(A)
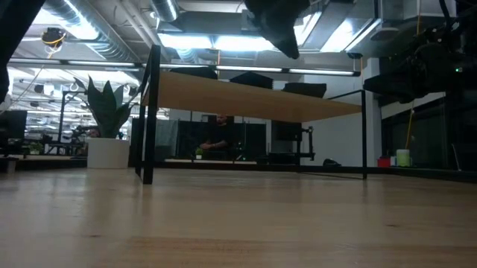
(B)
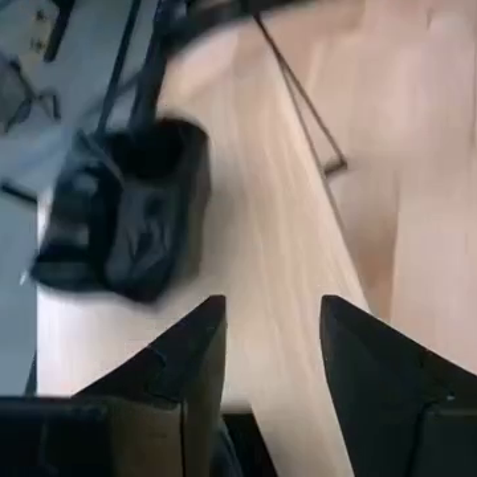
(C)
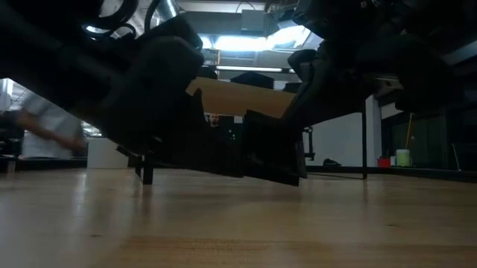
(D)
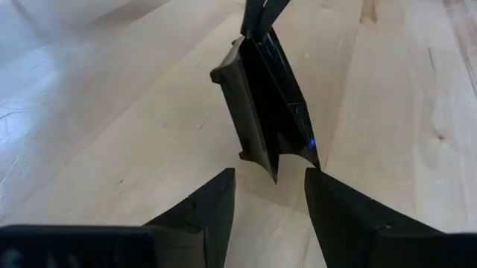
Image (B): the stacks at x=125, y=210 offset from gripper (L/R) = Left by 0.06 meters.
